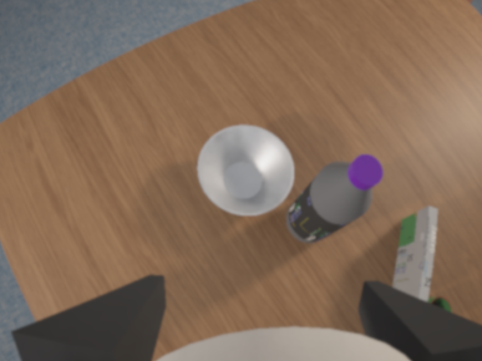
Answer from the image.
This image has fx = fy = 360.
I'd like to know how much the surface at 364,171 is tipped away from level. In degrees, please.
0 degrees
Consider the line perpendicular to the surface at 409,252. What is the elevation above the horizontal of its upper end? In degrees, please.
0 degrees
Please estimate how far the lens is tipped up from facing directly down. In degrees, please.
21 degrees
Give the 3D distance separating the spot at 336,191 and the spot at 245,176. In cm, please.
17.8 cm
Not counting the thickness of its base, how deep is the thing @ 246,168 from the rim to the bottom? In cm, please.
4.3 cm
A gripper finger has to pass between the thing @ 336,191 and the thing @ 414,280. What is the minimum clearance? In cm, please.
11.0 cm
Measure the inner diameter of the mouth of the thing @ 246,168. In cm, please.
11.6 cm
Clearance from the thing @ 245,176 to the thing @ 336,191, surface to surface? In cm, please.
1.3 cm
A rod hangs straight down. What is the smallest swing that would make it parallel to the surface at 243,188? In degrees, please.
90 degrees
